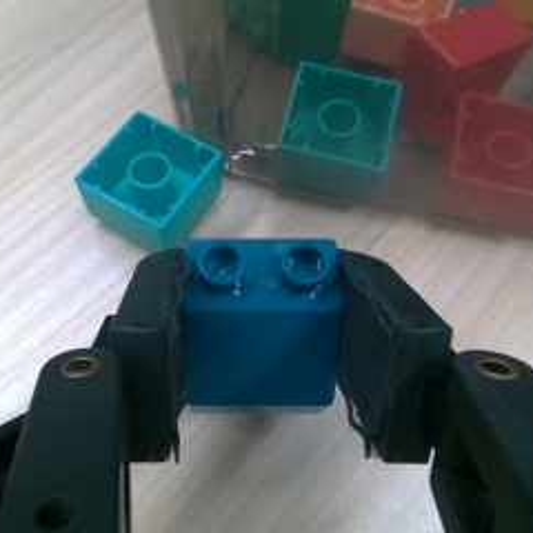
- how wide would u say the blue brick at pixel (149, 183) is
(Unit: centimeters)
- 4 centimeters
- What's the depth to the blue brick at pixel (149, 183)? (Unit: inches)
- 6 inches
